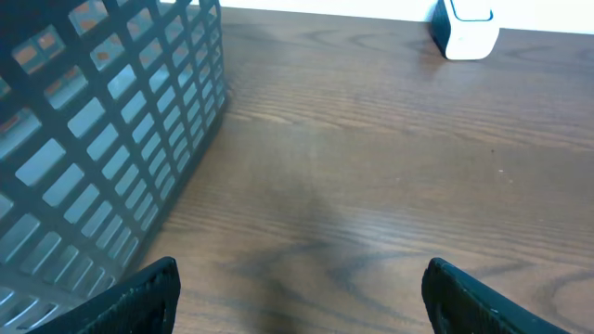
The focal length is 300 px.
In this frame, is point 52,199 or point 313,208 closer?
point 52,199

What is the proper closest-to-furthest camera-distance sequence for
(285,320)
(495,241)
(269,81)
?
(285,320)
(495,241)
(269,81)

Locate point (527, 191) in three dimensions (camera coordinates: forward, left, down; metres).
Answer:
(0.383, -0.292, 0.031)

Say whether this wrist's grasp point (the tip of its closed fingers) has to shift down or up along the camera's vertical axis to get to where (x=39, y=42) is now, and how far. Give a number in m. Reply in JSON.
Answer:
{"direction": "up", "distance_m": 0.094}

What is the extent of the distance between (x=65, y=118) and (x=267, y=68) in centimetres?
38.4

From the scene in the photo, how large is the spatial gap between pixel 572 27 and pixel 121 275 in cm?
87.4

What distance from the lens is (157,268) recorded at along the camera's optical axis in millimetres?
84

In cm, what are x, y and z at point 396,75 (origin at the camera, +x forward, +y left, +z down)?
(51.6, -16.6, -15.7)

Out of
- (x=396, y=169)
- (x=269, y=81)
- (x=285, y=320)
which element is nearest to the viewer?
(x=285, y=320)

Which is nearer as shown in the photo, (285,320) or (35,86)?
(35,86)

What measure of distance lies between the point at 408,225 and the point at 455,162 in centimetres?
12.6

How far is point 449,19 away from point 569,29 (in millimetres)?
308

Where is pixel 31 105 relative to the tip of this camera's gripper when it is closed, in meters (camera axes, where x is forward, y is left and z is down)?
(0.053, 0.132, -0.064)

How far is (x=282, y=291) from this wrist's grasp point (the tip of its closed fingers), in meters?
0.227

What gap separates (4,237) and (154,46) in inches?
6.08

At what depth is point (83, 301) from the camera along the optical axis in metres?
0.225

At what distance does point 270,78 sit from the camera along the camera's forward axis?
50.0 centimetres

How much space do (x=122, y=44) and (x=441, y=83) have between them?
18.73 inches

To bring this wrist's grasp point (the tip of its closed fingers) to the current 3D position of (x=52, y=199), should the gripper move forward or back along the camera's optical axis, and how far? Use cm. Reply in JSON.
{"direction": "forward", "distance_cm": 7.8}

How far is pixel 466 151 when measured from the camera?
1.375 feet

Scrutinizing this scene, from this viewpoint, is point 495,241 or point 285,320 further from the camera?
point 495,241

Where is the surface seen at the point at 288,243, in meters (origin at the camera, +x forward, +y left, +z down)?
(0.333, 0.013, 0.084)

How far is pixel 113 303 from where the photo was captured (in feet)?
0.213

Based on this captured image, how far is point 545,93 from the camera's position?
0.500m

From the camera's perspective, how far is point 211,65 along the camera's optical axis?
0.336 metres

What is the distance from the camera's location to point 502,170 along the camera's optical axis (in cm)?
40.2

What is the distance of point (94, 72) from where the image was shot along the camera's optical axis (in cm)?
18.0
